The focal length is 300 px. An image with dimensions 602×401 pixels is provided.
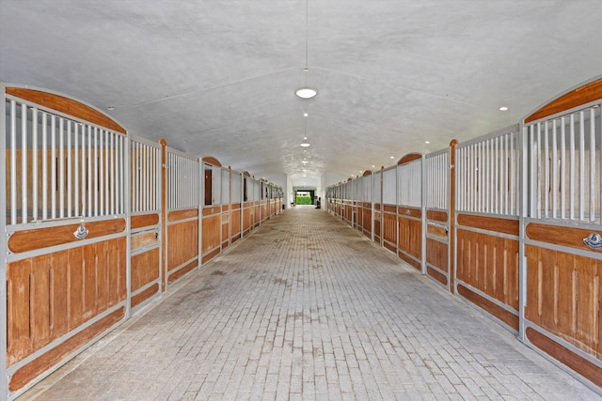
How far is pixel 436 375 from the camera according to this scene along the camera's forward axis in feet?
6.82

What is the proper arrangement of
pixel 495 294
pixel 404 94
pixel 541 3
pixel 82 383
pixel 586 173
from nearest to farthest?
pixel 82 383, pixel 495 294, pixel 541 3, pixel 586 173, pixel 404 94

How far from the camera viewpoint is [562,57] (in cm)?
501

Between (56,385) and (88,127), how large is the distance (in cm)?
193

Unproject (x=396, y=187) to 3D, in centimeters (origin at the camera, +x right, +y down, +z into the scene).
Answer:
(198, -27, 628)

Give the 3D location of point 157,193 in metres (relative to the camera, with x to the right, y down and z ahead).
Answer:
(-1.80, -0.08, 3.79)

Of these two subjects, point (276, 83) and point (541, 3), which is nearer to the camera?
point (541, 3)

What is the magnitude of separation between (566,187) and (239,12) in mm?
6350

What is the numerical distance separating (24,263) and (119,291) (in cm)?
110

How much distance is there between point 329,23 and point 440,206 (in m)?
3.05

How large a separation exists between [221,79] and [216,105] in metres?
1.86

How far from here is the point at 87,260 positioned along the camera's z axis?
2.49 meters

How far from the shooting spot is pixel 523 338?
99.8 inches

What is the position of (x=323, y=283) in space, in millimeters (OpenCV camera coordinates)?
(316, 1183, 4320)

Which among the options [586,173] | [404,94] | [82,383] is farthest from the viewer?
[404,94]

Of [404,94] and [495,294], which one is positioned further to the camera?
[404,94]

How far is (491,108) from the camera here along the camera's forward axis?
774cm

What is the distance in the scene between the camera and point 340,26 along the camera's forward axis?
4.38 m

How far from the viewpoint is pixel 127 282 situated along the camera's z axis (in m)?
3.05

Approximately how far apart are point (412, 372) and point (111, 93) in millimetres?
7584

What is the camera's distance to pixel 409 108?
842 cm

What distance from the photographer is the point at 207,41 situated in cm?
481

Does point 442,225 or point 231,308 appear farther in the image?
point 442,225
